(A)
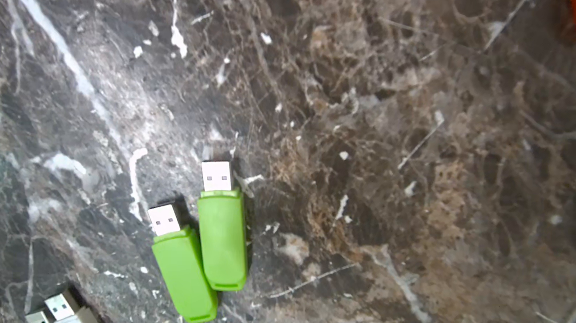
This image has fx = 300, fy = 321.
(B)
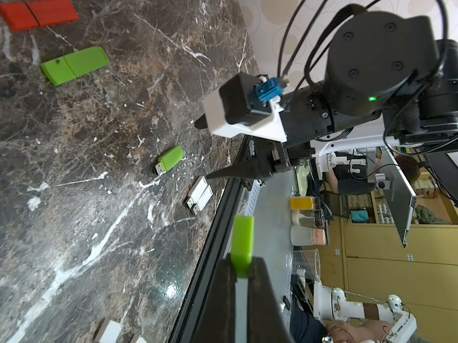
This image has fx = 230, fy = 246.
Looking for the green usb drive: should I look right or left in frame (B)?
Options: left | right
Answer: left
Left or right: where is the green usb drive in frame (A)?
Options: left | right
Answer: left
